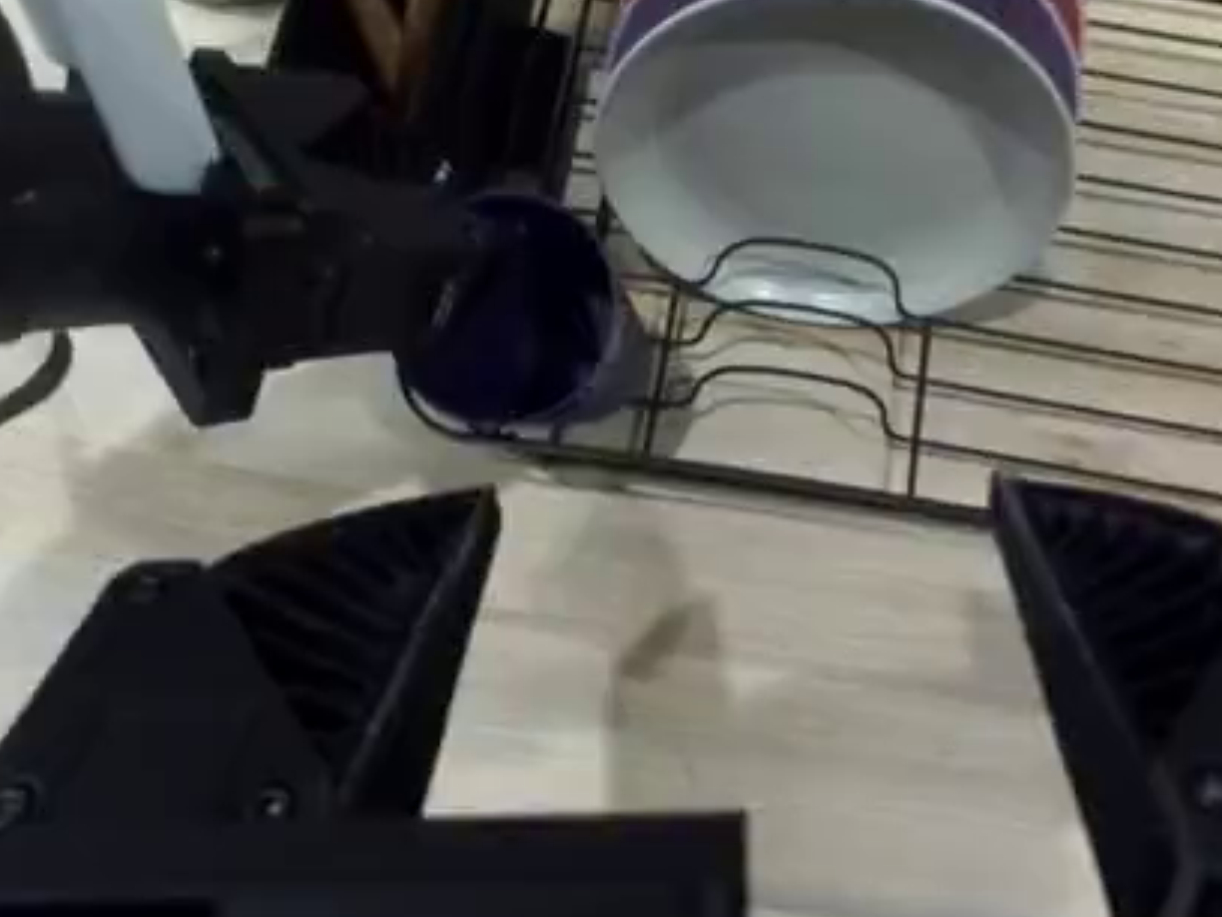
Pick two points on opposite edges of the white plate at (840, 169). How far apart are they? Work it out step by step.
Real size ≈ 17.1 cm
Opposite edges: (596, 140), (1072, 157)
Size in the image = √((1072 − 596)² + (157 − 140)²) = 476 px
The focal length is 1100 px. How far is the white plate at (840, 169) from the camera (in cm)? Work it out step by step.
Depth = focal length × real size ÷ size in the image = 1100 × 17.1 ÷ 476 = 39.5 cm
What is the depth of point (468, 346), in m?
0.351
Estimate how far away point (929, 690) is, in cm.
44.0
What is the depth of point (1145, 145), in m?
0.511
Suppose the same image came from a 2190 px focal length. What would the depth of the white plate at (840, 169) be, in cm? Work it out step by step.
Depth = focal length × real size ÷ size in the image = 2190 × 17.1 ÷ 476 = 78.7 cm
